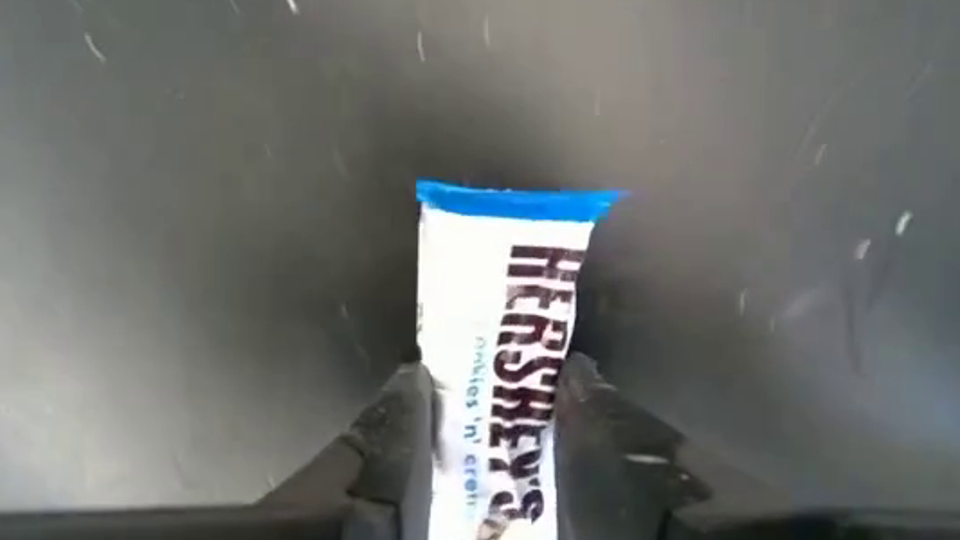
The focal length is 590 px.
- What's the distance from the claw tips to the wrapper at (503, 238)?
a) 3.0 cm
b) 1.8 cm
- a
